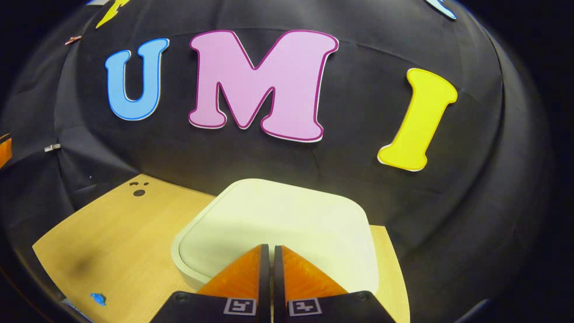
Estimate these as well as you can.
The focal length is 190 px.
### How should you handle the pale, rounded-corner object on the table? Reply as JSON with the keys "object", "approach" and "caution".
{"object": "pale object with rounded corners", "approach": "line the open fingers up with an edge and close them gently", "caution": "lift slowly and keep it level in case it holds something"}

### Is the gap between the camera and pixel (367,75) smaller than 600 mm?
yep

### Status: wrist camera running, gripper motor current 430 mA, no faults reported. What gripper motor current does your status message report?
The reported gripper motor current is 430 mA.

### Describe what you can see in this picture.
Your orange-and-black gripper is over a pale, rounded-corner object on a light wooden table, with a black cloth behind it bearing colourful letters, including a blue U, a pink M and a yellow I.

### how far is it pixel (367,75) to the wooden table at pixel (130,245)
approx. 764 mm

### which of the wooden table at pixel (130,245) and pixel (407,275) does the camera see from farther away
pixel (407,275)

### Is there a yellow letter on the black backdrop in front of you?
Yes, there is a yellow letter I on the black backdrop.

